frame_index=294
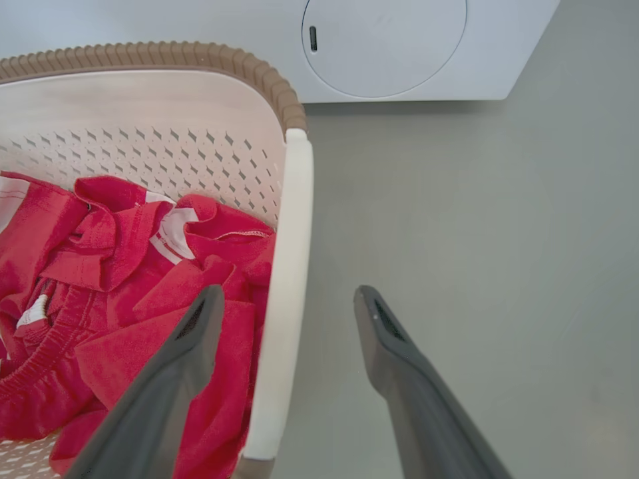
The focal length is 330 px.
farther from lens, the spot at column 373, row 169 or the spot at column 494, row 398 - The spot at column 373, row 169
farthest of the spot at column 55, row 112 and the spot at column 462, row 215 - The spot at column 462, row 215
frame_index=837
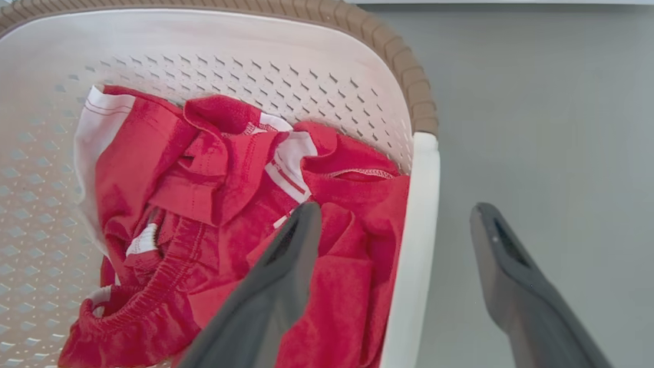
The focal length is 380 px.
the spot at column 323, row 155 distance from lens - 22.5 cm
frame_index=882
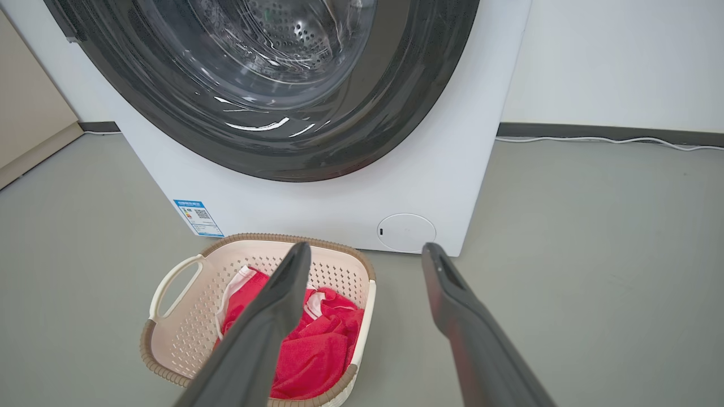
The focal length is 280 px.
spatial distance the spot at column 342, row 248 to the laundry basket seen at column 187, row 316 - 23.6 cm
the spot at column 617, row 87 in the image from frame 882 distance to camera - 63.7 cm
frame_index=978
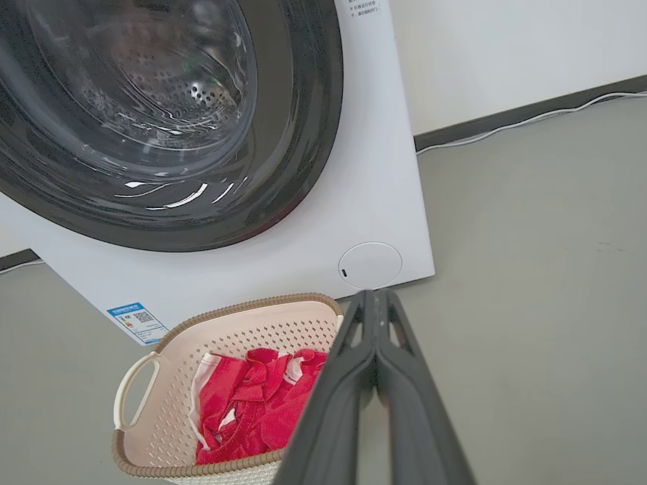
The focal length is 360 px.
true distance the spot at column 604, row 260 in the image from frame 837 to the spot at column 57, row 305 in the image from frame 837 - 31.9 cm
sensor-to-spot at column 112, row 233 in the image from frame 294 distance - 20.8 cm
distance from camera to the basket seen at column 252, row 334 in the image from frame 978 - 53.6 cm
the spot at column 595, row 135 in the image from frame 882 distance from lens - 71.6 cm
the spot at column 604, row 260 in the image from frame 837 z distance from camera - 17.4 cm
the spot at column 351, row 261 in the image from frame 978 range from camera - 55.6 cm
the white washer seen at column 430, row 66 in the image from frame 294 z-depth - 23.8 cm
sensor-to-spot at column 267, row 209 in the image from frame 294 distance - 21.1 cm
